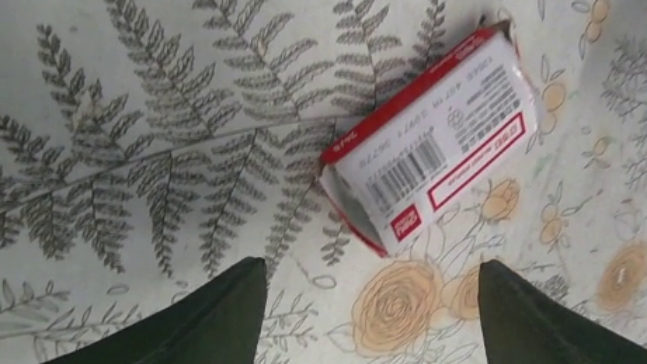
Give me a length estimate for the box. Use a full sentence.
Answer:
The overall length of the box works out to 72 mm.
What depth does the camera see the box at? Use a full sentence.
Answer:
The distance from the camera to the box is 162 mm.
